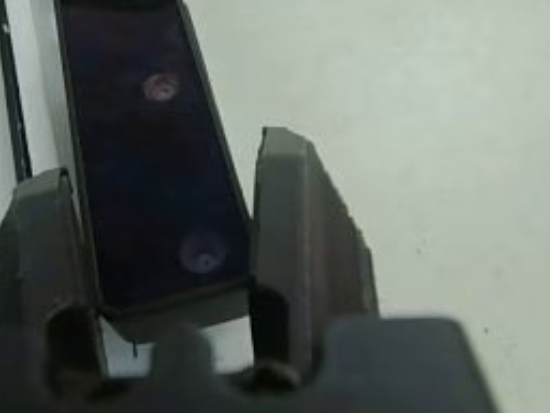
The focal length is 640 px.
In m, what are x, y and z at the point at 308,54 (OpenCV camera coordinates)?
(0.009, -0.041, 0.174)

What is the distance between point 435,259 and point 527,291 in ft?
0.067

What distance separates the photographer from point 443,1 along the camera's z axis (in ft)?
0.595

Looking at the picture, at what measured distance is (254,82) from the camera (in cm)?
17.1

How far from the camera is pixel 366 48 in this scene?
175 millimetres

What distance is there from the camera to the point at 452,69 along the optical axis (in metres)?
0.173

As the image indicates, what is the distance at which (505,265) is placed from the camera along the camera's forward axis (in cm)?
15.2

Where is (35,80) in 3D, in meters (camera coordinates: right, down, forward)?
(-0.058, -0.031, 0.149)

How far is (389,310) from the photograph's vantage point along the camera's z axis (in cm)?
14.8

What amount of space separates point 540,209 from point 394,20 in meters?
0.063

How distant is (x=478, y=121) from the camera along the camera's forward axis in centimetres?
16.7

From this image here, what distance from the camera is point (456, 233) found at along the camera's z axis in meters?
0.155

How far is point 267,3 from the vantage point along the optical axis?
18.2 cm

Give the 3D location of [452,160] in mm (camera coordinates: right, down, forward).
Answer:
(43, -11, 162)
